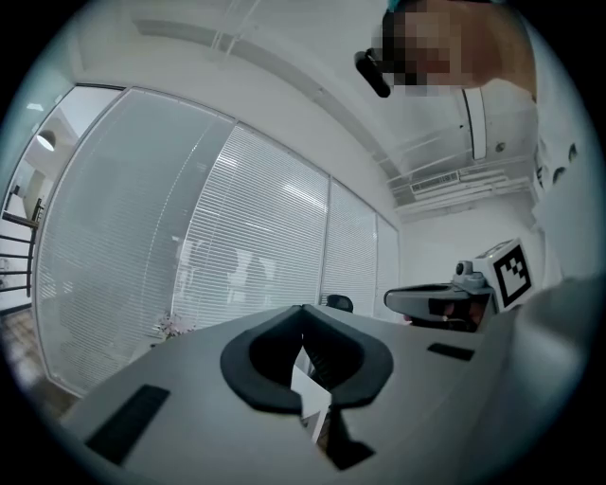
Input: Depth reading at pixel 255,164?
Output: around 1017 millimeters
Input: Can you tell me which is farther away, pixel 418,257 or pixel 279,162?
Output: pixel 418,257
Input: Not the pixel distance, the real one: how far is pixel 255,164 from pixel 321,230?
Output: around 823 millimeters
